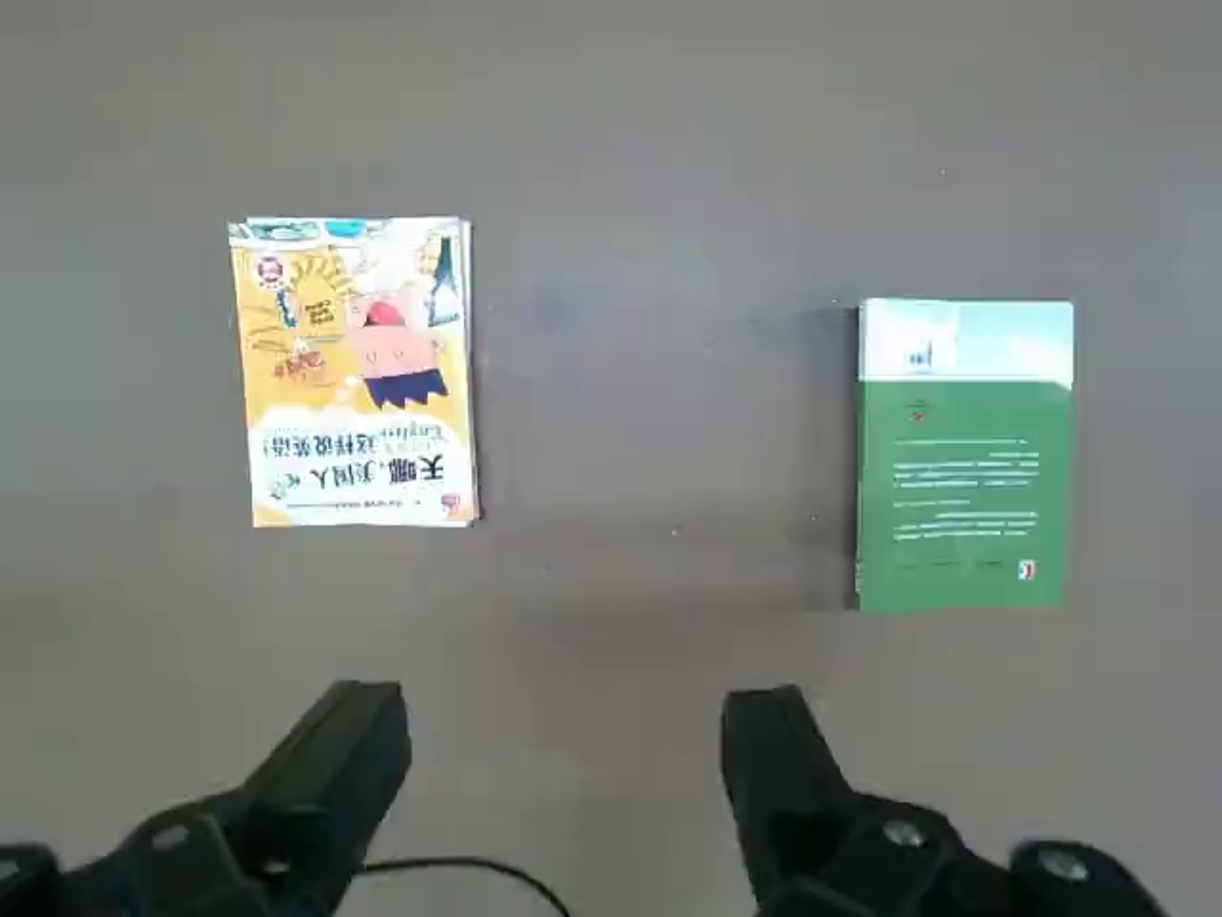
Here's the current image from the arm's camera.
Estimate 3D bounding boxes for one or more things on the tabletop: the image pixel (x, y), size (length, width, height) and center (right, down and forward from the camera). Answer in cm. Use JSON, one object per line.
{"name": "green book", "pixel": [967, 425], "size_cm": [23.7, 17.3, 3.5], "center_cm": [27.4, -0.1, 57.3]}

